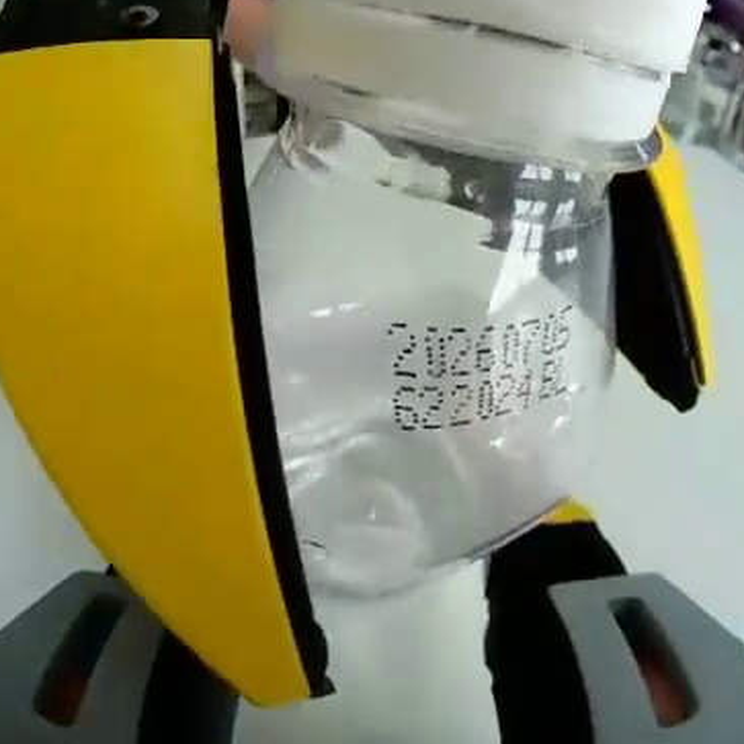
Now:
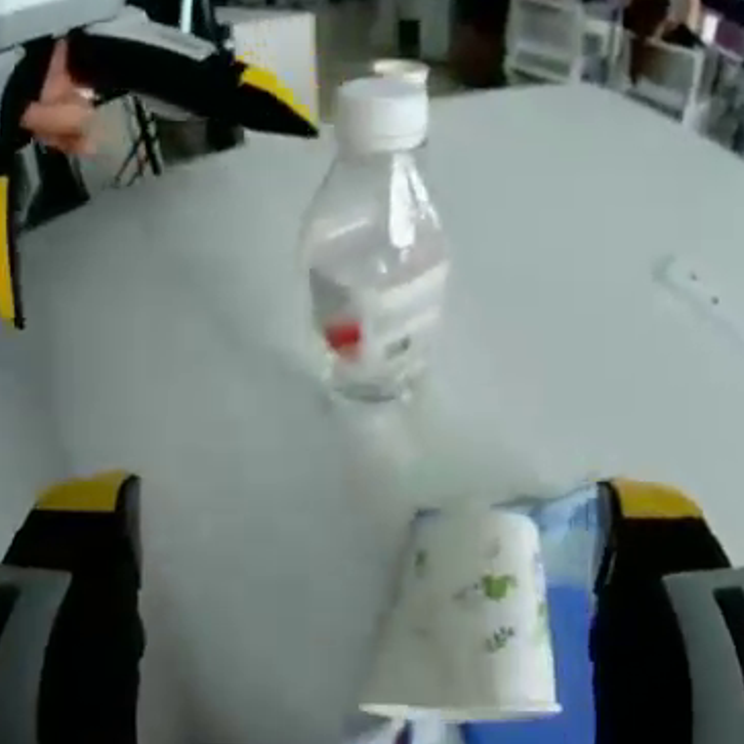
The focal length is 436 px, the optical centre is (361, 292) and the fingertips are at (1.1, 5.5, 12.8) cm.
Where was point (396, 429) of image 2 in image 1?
[373, 646]
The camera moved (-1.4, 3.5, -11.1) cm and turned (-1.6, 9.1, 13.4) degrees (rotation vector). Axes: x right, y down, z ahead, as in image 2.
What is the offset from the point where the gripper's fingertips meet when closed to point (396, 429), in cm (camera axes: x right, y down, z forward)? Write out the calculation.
Same point in image 1: (373, 646)
Lens distortion: too large to triangulate
Depth ≈ 23.8 cm
Right of the camera ≈ 2.0 cm
Down from the camera ≈ 7.7 cm
From the fingertips = (right, down, depth) − fingertips = (2.0, 7.7, 23.8) − (1.1, 5.5, 12.8) = (0.9, 2.2, 11.0) cm
Between the fingers? no
